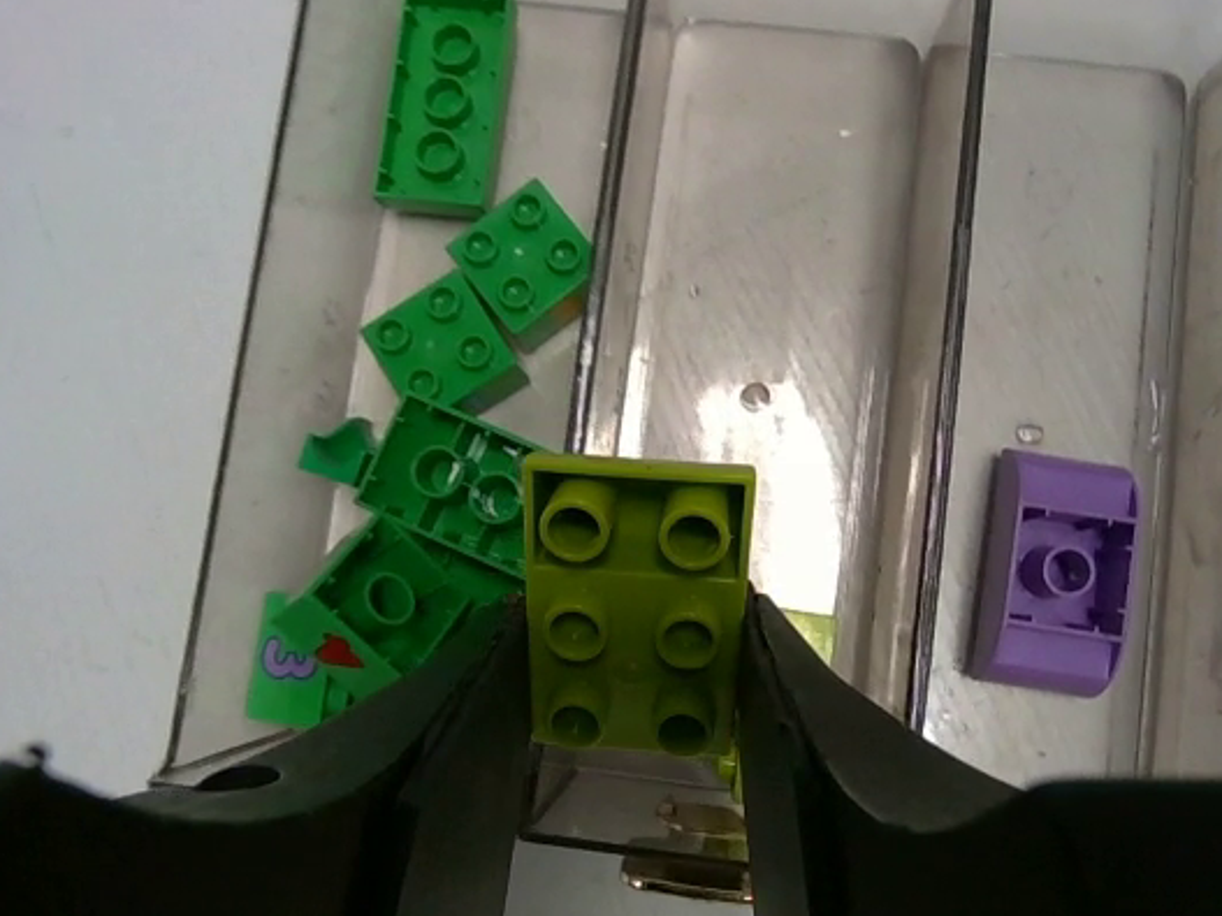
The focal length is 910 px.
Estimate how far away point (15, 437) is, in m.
0.264
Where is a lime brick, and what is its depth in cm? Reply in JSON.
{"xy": [641, 546], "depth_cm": 13.5}
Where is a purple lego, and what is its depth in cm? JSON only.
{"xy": [1063, 518], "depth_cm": 23.2}
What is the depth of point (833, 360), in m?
0.259
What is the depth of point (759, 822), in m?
0.106
